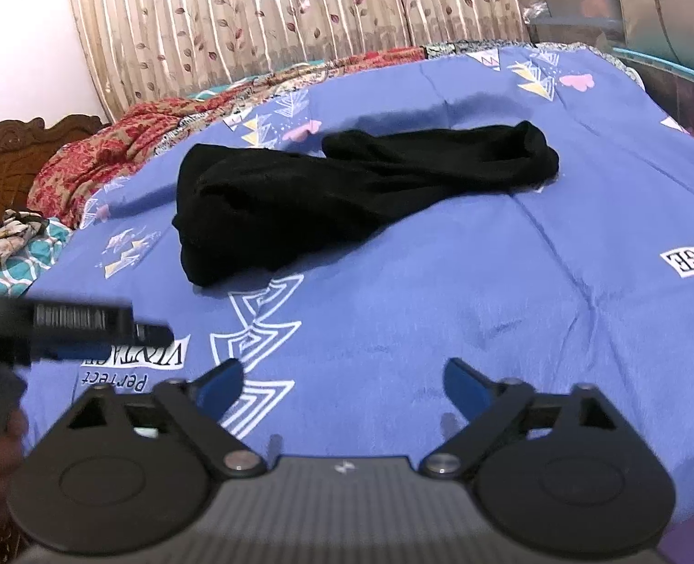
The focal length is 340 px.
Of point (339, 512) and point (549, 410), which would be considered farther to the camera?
point (549, 410)

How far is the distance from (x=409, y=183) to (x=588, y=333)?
0.25 m

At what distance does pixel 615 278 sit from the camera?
0.650 ft

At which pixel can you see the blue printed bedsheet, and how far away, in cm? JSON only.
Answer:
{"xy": [441, 299], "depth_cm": 24.0}

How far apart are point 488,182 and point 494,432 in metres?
0.33

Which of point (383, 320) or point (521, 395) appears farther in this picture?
point (383, 320)

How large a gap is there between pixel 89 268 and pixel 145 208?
0.724 feet

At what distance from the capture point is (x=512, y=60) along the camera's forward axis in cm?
55.5

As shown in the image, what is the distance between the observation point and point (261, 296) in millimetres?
303

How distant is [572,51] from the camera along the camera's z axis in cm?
52.9

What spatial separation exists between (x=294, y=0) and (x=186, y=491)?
4.794 ft

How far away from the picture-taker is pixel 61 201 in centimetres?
71.4

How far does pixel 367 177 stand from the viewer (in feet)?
1.18

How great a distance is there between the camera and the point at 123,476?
1.74 inches

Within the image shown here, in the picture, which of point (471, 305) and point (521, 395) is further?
point (471, 305)

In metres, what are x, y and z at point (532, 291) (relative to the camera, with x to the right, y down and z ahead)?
(0.131, 0.006, 0.217)

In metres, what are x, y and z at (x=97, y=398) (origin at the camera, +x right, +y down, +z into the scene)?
(-0.066, 0.031, 0.069)

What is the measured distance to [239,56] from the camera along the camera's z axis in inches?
43.54

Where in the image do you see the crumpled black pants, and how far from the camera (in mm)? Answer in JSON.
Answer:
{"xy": [331, 194], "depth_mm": 312}
